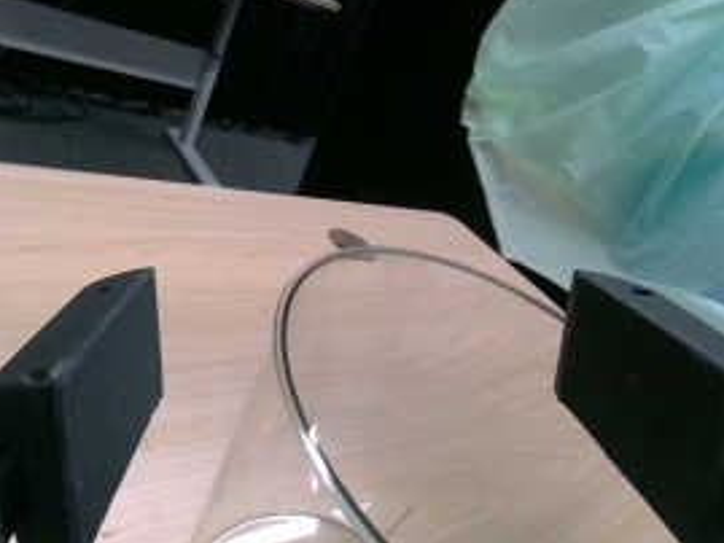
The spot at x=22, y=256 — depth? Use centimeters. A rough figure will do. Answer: 36 centimeters
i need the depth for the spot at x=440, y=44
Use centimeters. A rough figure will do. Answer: 160 centimeters
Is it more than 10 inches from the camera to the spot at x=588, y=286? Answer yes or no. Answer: No
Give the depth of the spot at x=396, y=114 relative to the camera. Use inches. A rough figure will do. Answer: 67 inches
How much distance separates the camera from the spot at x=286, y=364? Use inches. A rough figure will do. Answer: 6 inches
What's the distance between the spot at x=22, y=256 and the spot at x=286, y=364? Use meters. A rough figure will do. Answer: 0.30 meters
